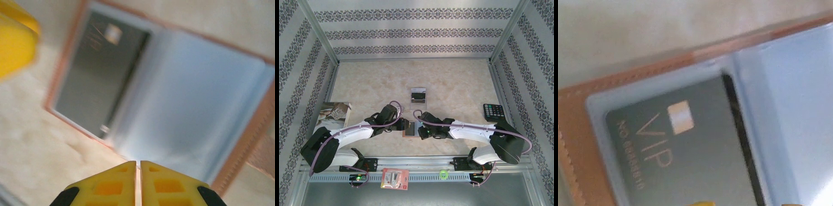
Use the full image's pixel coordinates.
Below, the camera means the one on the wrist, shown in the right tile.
Depth of the card holder at (x=562, y=143) from the viewer? Report lengths in cm.

approx. 12.7 cm

What distance is the surface at (x=587, y=186) from the camera at? Report lengths in cm.

approx. 12.9 cm

The surface at (x=694, y=54) is how far from the camera? Report lengths in cm.

approx. 14.8 cm

How long would a straight line from the surface at (x=704, y=78) to the card holder at (x=562, y=143) be? Report lengths in cm.

approx. 5.6 cm

Which one's nearer, the surface at (x=722, y=137) or the surface at (x=767, y=13)?

the surface at (x=722, y=137)

does the surface at (x=712, y=40) sit further than 6.8 cm away from the lens
(Y/N)

Y

